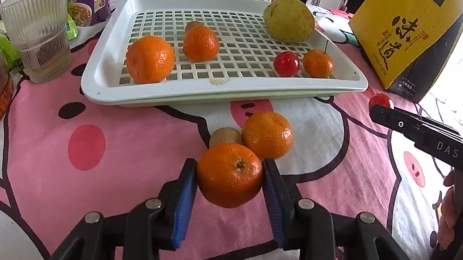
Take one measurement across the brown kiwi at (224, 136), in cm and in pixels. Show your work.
Actual size ≈ 2.3 cm
Edges: (210, 138), (241, 135)
Size in pixels = √((241 − 210)² + (138 − 135)²) = 31 px
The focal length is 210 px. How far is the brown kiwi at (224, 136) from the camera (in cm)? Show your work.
Distance from the camera = focal length × actual size ÷ size in pixels = 210 × 2.3 ÷ 31 = 15.6 cm
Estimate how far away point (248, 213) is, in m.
0.13
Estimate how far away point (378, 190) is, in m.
0.16
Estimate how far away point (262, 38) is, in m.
0.29
